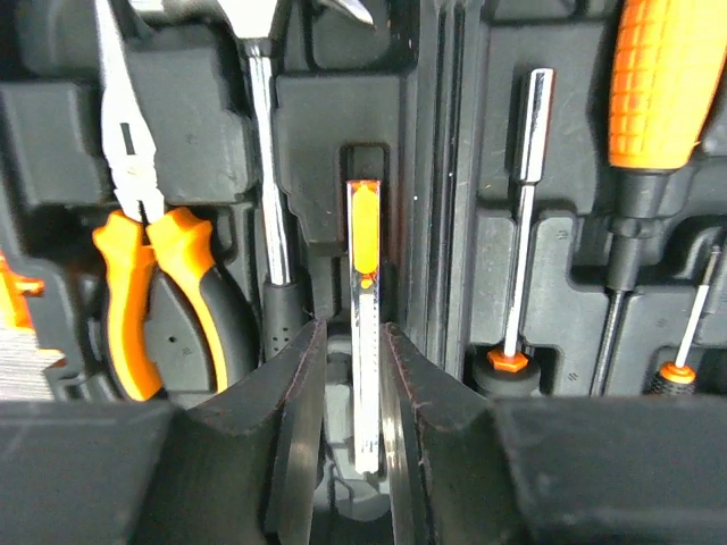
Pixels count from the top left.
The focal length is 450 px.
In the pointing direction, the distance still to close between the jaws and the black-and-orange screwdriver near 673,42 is 4.4 cm.
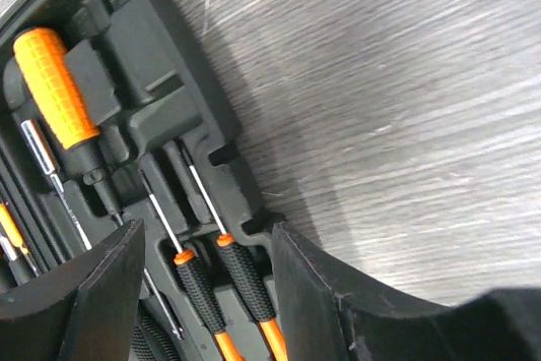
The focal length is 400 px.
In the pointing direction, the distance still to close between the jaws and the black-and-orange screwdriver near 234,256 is 1.1 cm.
